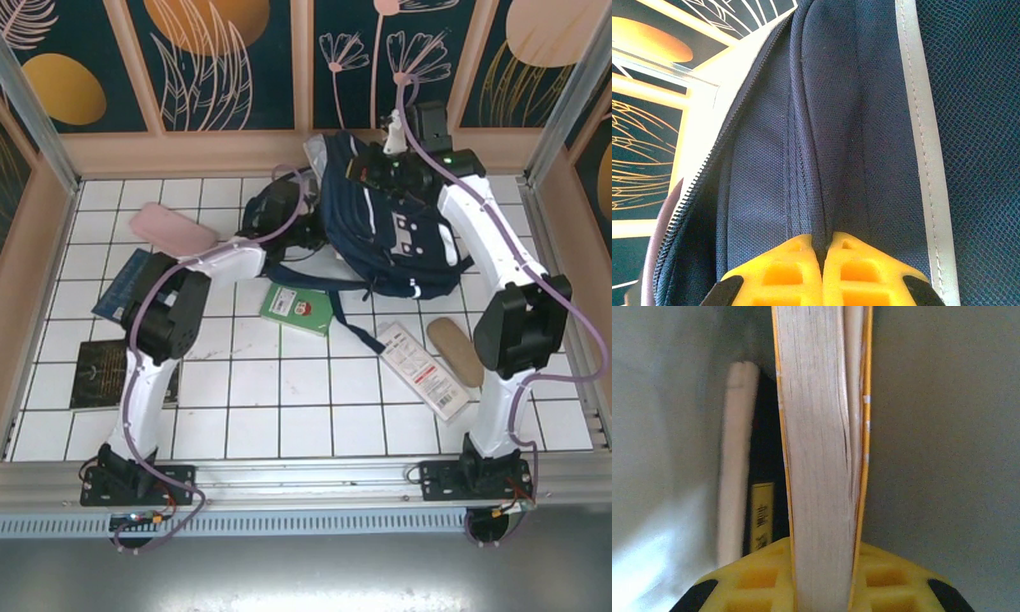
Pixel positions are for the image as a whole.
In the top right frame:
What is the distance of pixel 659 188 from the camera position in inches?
26.02

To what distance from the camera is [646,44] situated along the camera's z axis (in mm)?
569

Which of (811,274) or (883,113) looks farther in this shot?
(883,113)

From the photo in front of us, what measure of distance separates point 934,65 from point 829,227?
84 millimetres

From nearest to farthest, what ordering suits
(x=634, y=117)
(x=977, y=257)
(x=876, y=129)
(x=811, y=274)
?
(x=811, y=274) < (x=977, y=257) < (x=876, y=129) < (x=634, y=117)

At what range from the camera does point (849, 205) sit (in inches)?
4.35

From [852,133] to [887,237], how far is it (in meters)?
0.047

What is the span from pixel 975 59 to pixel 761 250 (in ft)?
0.408

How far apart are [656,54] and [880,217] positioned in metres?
0.714

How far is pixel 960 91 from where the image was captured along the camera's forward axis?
4.23 inches

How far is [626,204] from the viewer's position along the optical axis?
24.10 inches

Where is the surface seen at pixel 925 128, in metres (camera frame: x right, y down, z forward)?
(0.047, -0.012, 0.107)

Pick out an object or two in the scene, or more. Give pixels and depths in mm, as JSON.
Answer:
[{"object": "dark navy fabric backpack", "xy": [867, 96], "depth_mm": 122}]

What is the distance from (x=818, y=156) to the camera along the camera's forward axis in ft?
0.307

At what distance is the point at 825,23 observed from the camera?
117 millimetres

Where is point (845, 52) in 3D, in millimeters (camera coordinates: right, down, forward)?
(14, -49, 121)

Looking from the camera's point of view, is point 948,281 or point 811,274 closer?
point 811,274

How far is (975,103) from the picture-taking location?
0.105 metres
